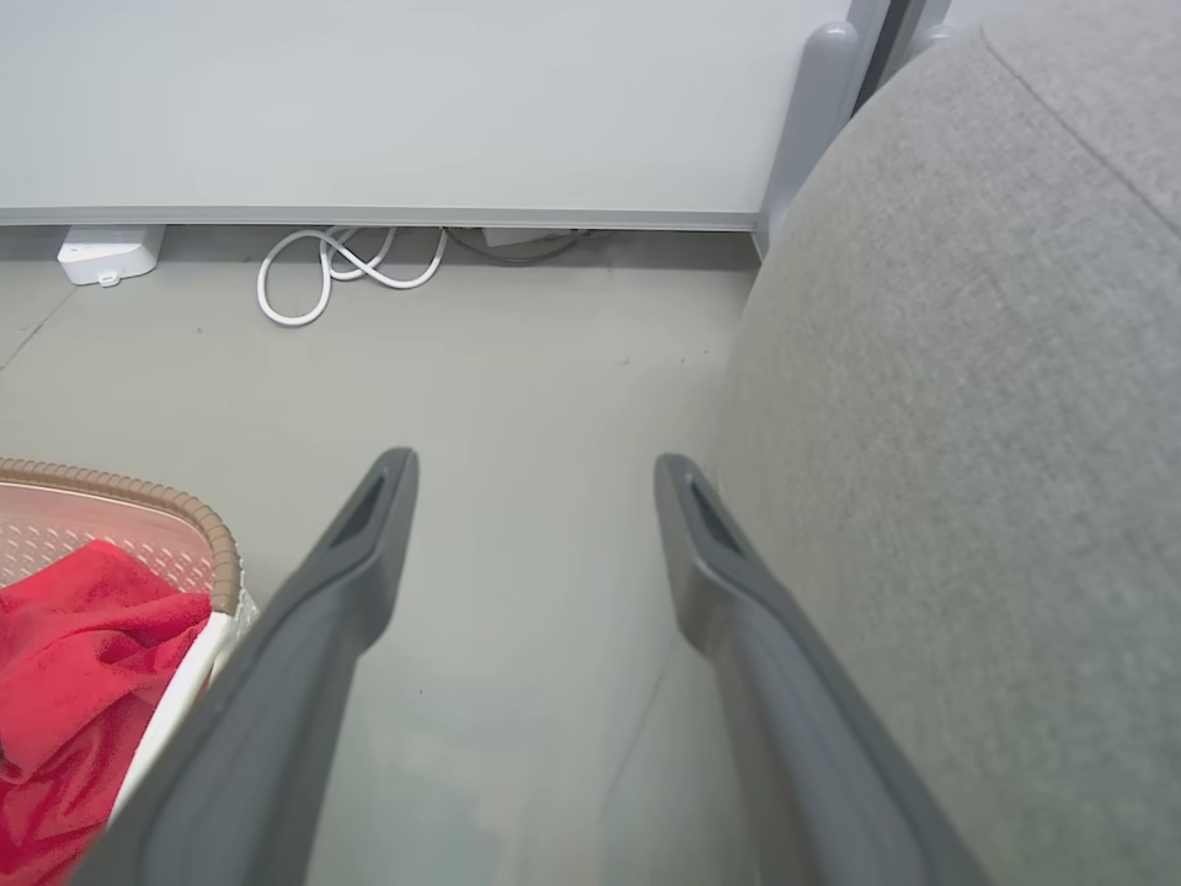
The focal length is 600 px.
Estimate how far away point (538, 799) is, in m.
0.350
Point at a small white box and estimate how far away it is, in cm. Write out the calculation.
Pixel: (108, 254)
Edge pixels: (57, 255), (158, 255)
Size in pixels = 158 - 57 = 101 px
Actual size ≈ 10.5 cm
Depth = focal length * actual size / size in pixels = 600 * 10.5 / 101 = 62.4 cm
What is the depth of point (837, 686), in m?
0.064
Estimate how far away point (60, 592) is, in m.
0.308
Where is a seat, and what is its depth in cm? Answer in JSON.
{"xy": [1049, 368], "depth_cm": 12.3}
